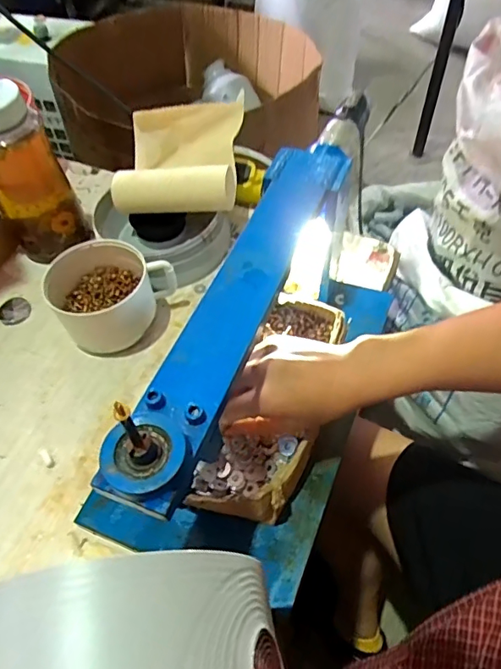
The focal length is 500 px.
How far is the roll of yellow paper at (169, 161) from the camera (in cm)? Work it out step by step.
Edges: (111, 181), (236, 181)
Actual size ~ 15.3 cm
Apparent size = 236 - 111 = 125 px
Distance = focal length * actual size / apparent size = 500 * 15.3 / 125 = 61.2 cm
